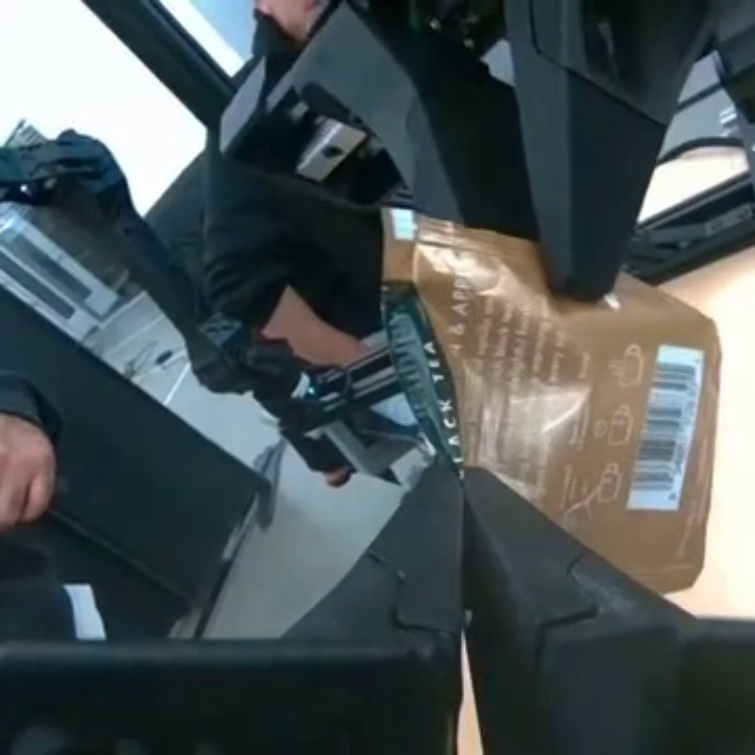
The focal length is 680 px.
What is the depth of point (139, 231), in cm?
74.8
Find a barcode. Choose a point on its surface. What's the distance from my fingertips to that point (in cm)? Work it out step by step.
Where the fingertips would meet: at (456, 496), depth ≈ 10.9 cm
Barcode: at (678, 370), depth ≈ 12.8 cm
Forward = object depth - fingertip depth = 12.8 - 10.9 = 1.9 cm
Right of the fingertips ≈ 4.4 cm
Down from the fingertips ≈ -2.0 cm
Distance = sqrt(forward^2 + right^2 + down^2) = sqrt(1.9^2 + 4.4^2 + (-2.0)^2) = 5.2 cm
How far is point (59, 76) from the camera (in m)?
3.432
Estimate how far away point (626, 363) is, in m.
0.123
